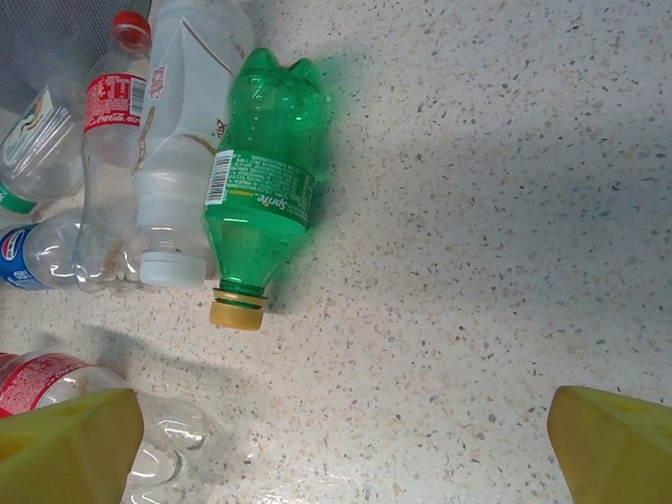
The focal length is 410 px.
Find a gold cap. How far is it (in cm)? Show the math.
Pixel: (229, 315)
Opposite edges: (211, 306), (262, 315)
Apparent size = √((262 - 211)² + (315 - 306)²) = 52 px
Actual size ≈ 2.9 cm
Distance = focal length × actual size / apparent size = 410 × 2.9 / 52 = 22.9 cm
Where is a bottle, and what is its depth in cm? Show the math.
Pixel: (269, 158)
Opposite edges: (228, 326), (293, 65)
Apparent size = √((293 - 228)² + (326 - 65)²) = 269 px
Actual size ≈ 15.4 cm
Distance = focal length × actual size / apparent size = 410 × 15.4 / 269 = 23.5 cm
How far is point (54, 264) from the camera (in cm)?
30.2
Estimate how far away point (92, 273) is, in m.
0.277
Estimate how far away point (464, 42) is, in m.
0.241
